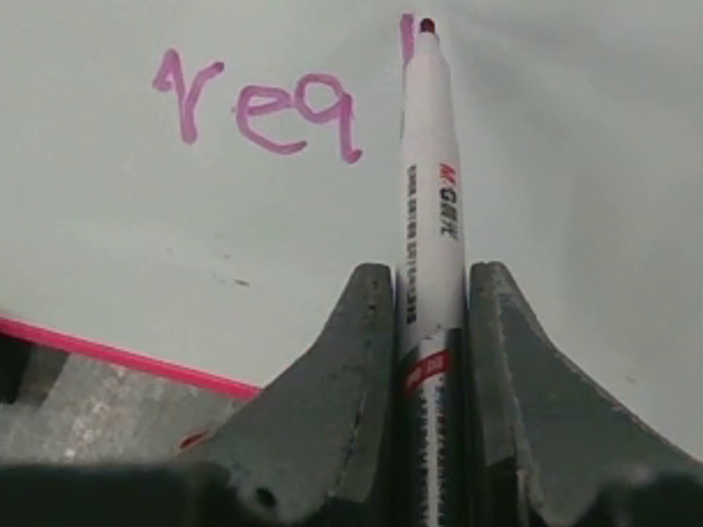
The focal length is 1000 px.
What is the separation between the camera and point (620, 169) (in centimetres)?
20.6

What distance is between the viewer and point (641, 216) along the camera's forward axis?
0.695ft

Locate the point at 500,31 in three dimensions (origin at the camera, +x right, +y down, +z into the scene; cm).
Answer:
(3.0, -4.6, 19.2)

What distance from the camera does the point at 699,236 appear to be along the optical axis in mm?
211

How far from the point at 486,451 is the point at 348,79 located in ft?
0.446

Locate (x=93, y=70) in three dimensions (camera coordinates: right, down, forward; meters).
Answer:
(-0.058, -0.044, 0.231)

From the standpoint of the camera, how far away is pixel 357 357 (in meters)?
0.107

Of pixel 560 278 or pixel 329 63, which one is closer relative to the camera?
pixel 329 63

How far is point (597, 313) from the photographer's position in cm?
23.5

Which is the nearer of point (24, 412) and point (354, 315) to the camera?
point (354, 315)

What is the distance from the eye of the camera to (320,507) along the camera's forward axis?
0.067 meters

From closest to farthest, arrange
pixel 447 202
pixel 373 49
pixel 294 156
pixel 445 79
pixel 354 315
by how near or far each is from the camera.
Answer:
pixel 354 315
pixel 447 202
pixel 445 79
pixel 373 49
pixel 294 156

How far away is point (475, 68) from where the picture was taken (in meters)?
0.199

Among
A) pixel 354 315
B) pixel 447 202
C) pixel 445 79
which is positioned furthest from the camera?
pixel 445 79

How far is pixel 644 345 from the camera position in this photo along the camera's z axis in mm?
238

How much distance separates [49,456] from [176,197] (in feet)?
0.394

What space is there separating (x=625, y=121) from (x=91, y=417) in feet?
0.666

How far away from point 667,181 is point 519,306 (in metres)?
0.095

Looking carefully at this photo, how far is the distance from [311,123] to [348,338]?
0.381 feet

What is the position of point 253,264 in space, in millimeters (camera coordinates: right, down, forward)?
(-24, 0, 259)

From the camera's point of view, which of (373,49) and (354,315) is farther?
(373,49)

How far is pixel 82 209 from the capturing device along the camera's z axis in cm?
26.3

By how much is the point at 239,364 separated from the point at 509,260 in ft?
0.304
